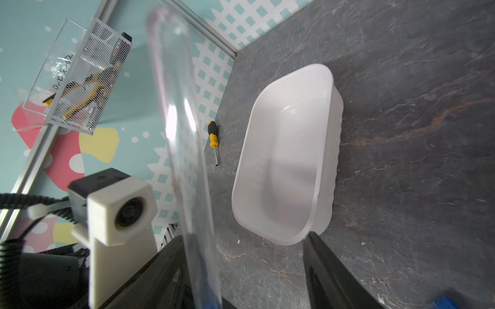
Aligning the claw with the empty white tray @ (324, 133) in the gripper frame takes 3.9 inches right and 0.4 inches up.
Seen from the camera, the empty white tray lies at a depth of 8.3 inches.
